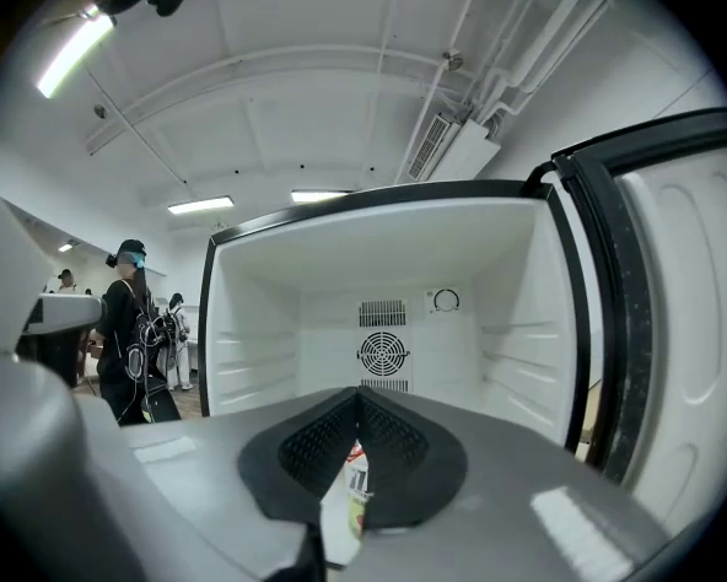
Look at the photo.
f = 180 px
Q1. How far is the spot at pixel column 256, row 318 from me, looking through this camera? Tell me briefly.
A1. Around 0.26 metres.

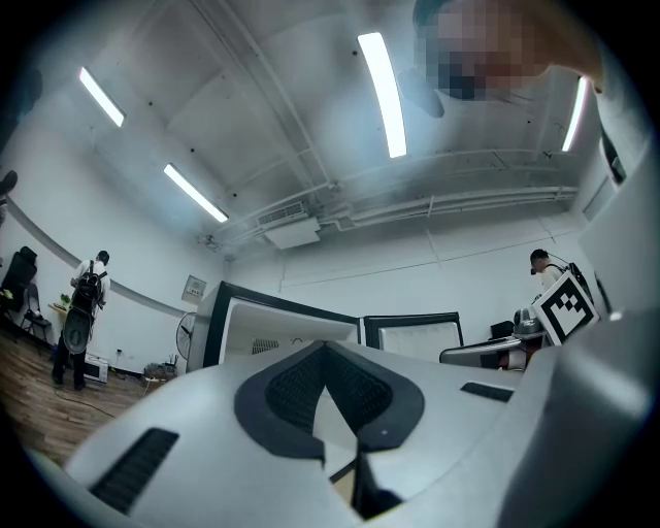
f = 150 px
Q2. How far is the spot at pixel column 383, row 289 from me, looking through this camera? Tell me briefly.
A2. Around 2.26 metres.

